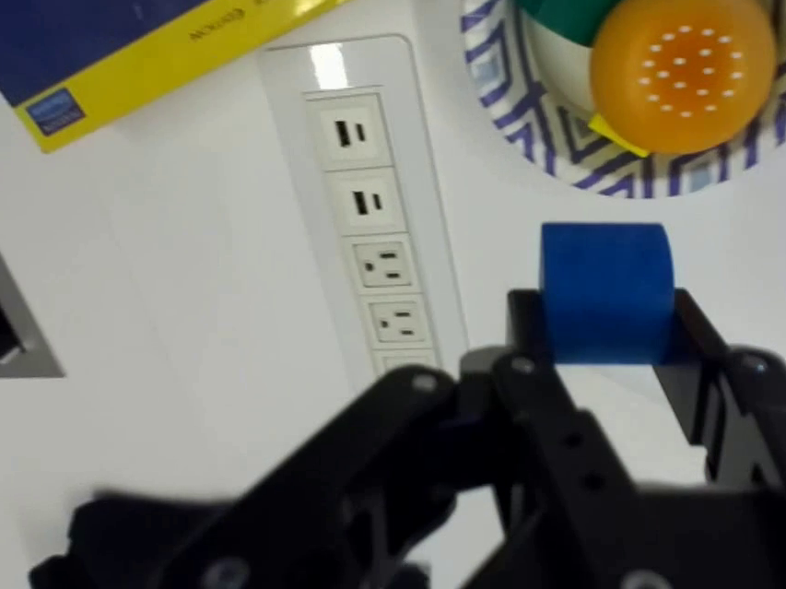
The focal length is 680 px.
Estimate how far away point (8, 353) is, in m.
0.440
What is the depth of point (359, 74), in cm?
32.1
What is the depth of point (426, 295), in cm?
37.6
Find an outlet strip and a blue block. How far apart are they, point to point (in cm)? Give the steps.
Outlet strip: pixel (343, 85), depth ~ 32.5 cm
Blue block: pixel (604, 260), depth ~ 16.1 cm
Gap in the image plane ~ 12.6 cm
Depth gap = 32.5 - 16.1 = 16.4 cm
Straight-line distance = sqrt(gap in the image plane**2 + depth gap**2) = sqrt(12.6**2 + 16.4**2) = 20.7 cm
